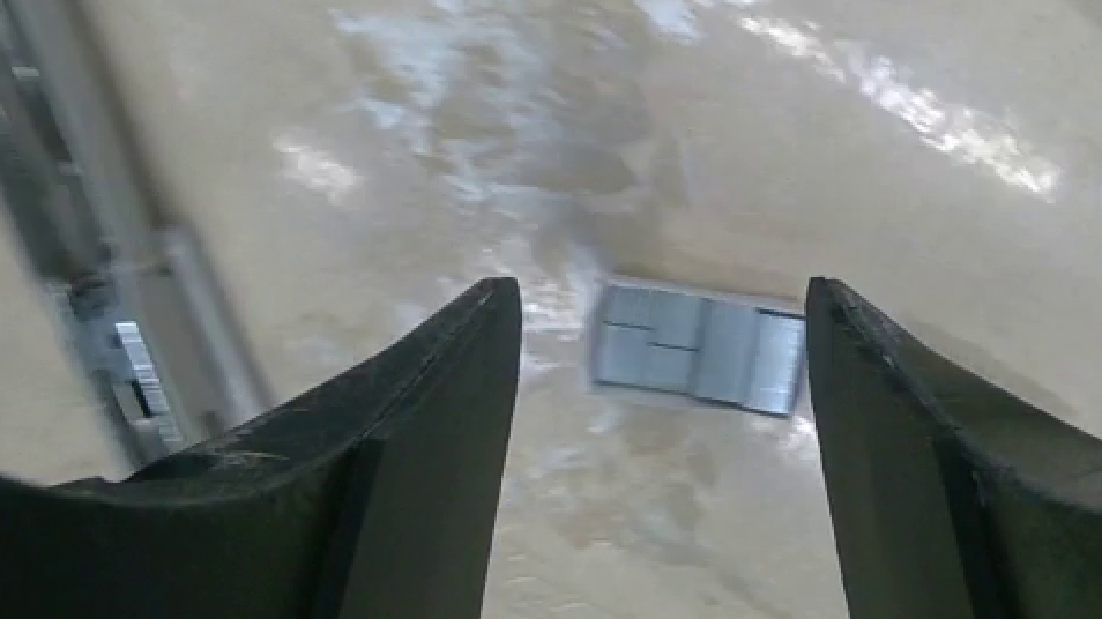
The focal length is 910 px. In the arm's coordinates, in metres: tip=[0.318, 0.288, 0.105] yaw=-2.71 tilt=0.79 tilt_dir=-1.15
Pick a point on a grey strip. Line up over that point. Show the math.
Grey strip: pixel (703, 349)
Where the gripper would land: (659, 226)
Gap right in the picture ~ 0.012 m
Gap up in the picture ~ -0.031 m
Picture right, in the arm's axes = (cos(yaw), sin(yaw)) = (cos(-2.71), sin(-2.71)) = (-0.908, -0.418)
Picture up, in the arm's axes = (-sin(yaw), cos(yaw)) = (0.418, -0.908)
Move = gap right * picture right + gap up * picture up = 0.012 * (-0.908, -0.418) + (-0.031) * (0.418, -0.908) = (-0.024, 0.023) m
Target = tip + move = (0.318, 0.288) + (-0.024, 0.023) = (0.294, 0.311) m
Distance to move = sqrt((-0.024)**2 + 0.023**2) = 0.033 m
Lined up before the move (within 0.02 m)? 0.033 >= 0.02, so no
